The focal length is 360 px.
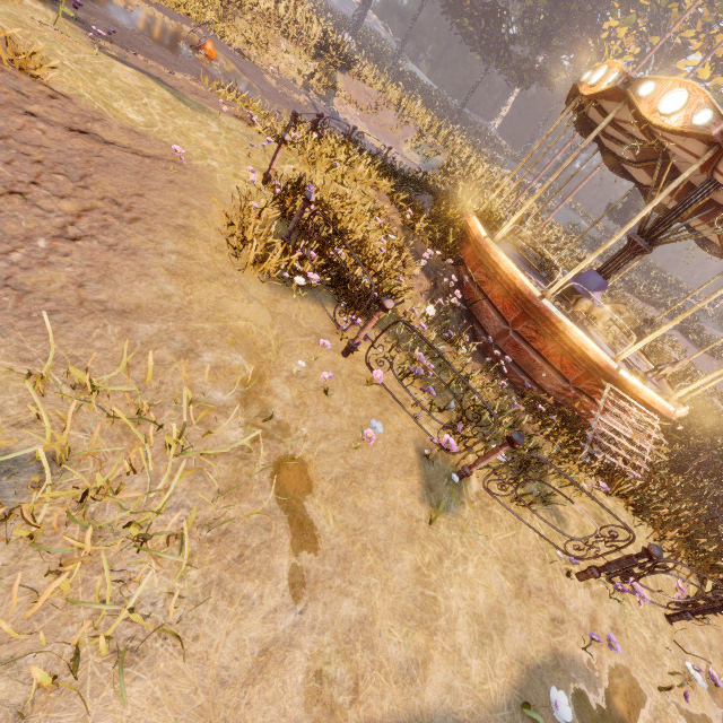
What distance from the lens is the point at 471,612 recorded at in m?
3.24

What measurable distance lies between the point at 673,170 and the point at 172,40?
1464cm

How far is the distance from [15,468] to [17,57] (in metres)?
5.63

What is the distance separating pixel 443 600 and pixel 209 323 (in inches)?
132

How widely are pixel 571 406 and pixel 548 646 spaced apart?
6.05 metres

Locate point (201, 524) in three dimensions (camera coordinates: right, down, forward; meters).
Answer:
(-1.07, 1.09, 2.42)

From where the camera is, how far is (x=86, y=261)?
3.30 meters

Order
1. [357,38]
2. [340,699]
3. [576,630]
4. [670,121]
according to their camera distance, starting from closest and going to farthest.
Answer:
[340,699] → [576,630] → [670,121] → [357,38]

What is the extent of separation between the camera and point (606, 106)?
8.01m

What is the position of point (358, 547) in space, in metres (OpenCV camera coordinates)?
(-0.02, 1.55, 3.02)

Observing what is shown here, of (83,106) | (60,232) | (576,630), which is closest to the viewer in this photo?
(60,232)

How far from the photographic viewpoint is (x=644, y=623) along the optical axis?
4.57 meters

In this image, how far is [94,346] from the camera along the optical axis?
2814mm

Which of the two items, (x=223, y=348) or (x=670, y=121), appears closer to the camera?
(x=223, y=348)

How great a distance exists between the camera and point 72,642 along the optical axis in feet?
5.24

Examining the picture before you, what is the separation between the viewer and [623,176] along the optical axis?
1179 cm

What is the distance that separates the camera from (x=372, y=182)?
8.98m

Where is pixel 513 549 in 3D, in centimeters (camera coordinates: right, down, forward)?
(171, 211, 406)

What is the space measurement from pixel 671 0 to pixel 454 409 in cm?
4733

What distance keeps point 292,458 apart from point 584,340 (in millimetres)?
6649

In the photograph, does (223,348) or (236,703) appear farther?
(223,348)

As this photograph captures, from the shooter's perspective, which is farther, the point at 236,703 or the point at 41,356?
the point at 41,356

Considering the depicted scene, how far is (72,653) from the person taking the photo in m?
1.73
